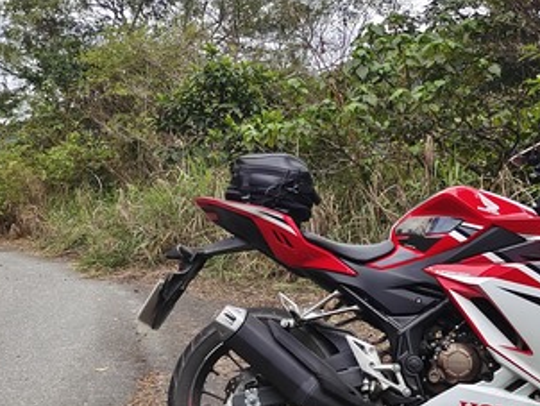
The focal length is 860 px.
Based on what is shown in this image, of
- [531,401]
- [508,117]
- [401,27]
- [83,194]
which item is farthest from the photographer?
[83,194]

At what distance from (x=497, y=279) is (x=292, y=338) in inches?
29.8

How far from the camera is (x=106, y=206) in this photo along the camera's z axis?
461 inches

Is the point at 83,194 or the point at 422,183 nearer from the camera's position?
the point at 422,183

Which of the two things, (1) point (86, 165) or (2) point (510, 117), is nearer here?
(2) point (510, 117)

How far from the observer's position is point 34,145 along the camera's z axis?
606 inches

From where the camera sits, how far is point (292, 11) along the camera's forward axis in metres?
17.8

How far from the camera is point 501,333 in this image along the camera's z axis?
300 centimetres

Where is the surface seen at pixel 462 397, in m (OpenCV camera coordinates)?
(0.66, 0.66, 2.98)

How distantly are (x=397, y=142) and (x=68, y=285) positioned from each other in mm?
3477

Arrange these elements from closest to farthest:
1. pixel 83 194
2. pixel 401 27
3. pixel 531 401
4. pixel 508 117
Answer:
pixel 531 401 < pixel 508 117 < pixel 401 27 < pixel 83 194

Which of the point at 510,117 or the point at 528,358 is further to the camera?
the point at 510,117

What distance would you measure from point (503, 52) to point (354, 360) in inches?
315

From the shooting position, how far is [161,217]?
9.65 metres

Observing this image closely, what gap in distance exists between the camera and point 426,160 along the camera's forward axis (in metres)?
7.24

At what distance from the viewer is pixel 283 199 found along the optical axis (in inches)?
123

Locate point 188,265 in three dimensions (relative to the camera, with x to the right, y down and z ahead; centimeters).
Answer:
(-28, 21, 312)

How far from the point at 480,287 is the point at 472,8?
9.66 metres

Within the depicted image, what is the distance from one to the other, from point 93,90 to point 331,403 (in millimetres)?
12034

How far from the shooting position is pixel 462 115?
23.7 ft

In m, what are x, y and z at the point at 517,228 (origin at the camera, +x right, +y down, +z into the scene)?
(0.87, 0.09, 2.98)

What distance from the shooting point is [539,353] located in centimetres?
299

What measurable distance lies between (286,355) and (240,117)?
24.0ft
